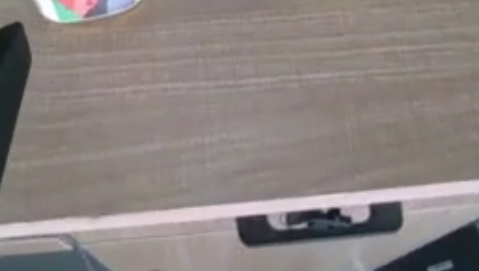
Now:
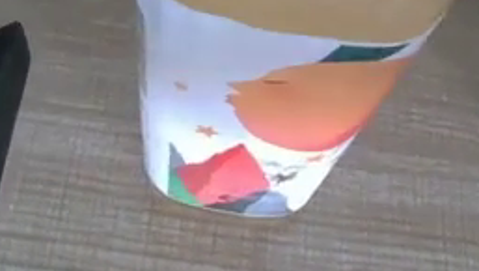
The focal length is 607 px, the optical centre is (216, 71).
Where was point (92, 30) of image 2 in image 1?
out of view
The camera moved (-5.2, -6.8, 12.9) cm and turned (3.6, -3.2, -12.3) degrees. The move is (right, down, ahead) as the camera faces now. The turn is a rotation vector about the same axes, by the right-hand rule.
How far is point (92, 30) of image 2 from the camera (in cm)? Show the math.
Match in image 1: out of view, so can't triangulate
Depth ≈ 24.4 cm
